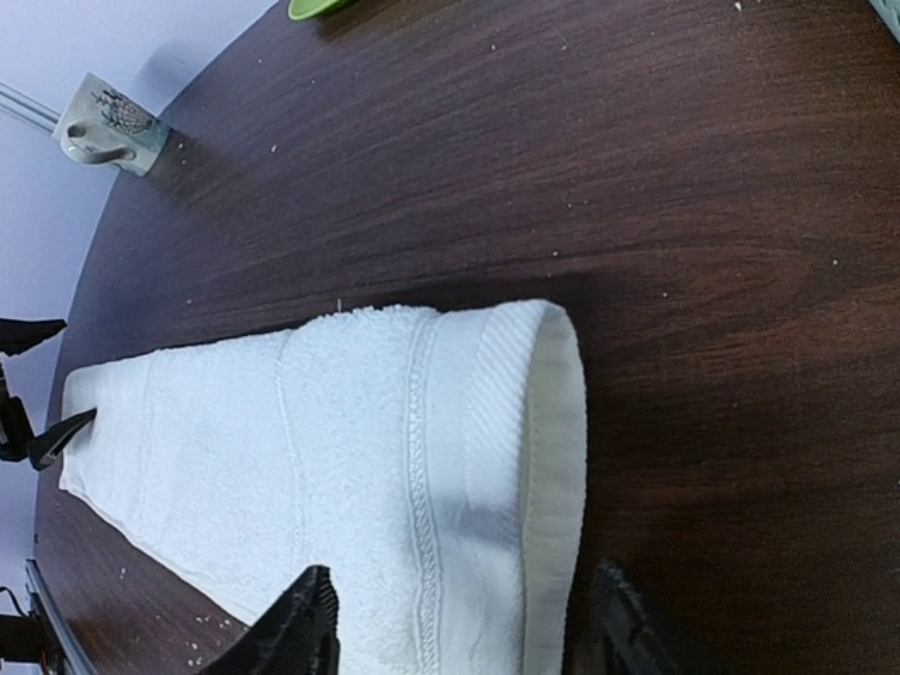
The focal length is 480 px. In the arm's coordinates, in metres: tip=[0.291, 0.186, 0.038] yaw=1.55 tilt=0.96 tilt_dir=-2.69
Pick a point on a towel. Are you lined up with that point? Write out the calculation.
Towel: pixel (395, 446)
Going straight down, the gripper lands at: (486, 585)
Offset right in the image ≈ -0.023 m
Offset up in the image ≈ 0.035 m
Image right, in the arm's axes = (cos(yaw), sin(yaw)) = (cos(1.55), sin(1.55)) = (0.021, 1.000)
Image up, in the arm's axes = (-sin(yaw), cos(yaw)) = (-1.000, 0.021)
Move = offset right × image right + offset up × image up = -0.023 × (0.021, 1.000) + 0.035 × (-1.000, 0.021) = (-0.035, -0.022) m
Goal = tip + move = (0.291, 0.186) + (-0.035, -0.022) = (0.256, 0.164) m
Length of the move = √((-0.035)² + (-0.022)²) = 0.041 m
Lined up (within 0.02 m)? 0.041 ≥ 0.02, so no
